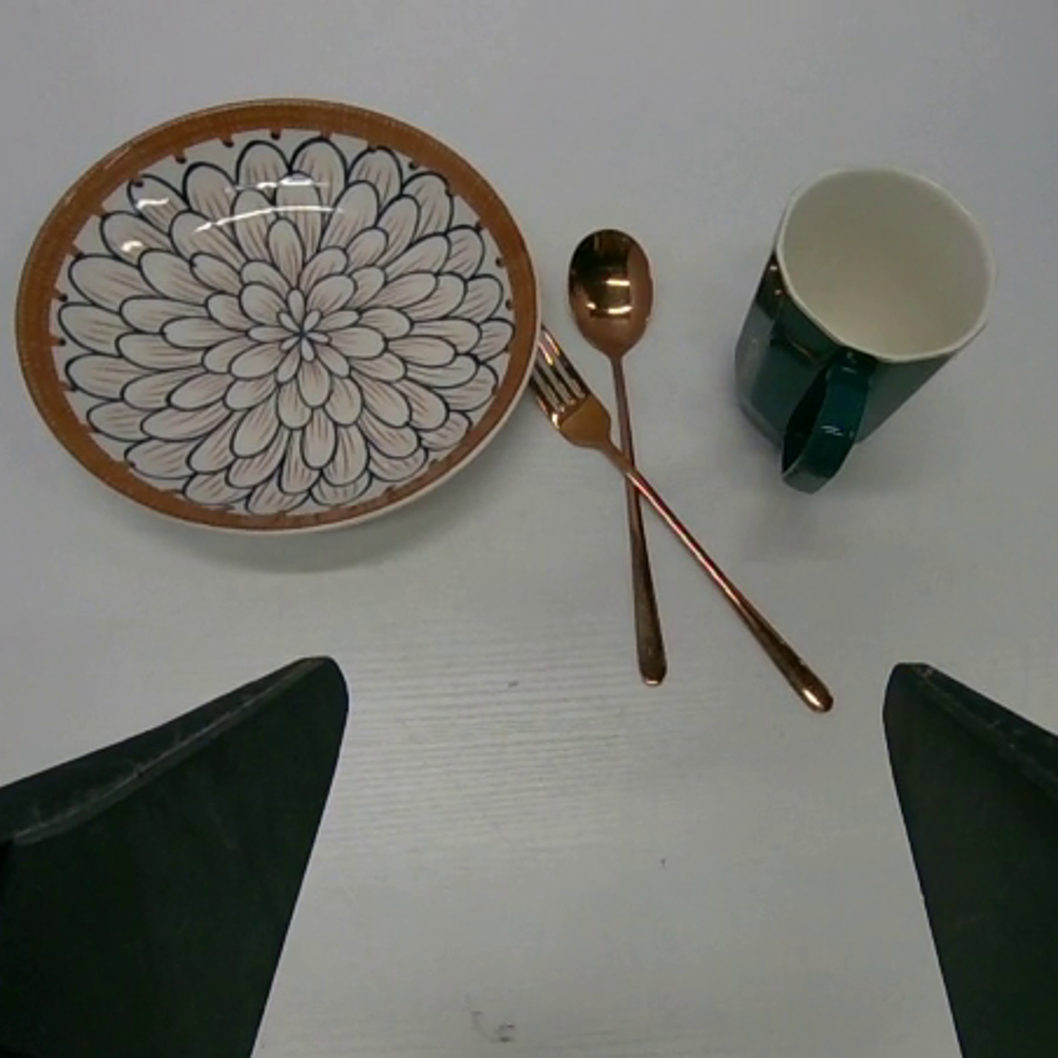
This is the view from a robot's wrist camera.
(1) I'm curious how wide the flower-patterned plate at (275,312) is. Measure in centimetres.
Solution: 20.3 centimetres.
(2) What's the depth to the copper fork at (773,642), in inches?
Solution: 15.4 inches.
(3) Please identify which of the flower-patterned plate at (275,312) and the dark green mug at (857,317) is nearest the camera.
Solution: The dark green mug.
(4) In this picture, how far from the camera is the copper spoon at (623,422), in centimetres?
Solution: 41.2 centimetres.
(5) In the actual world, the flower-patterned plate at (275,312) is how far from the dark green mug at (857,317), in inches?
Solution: 10.0 inches.
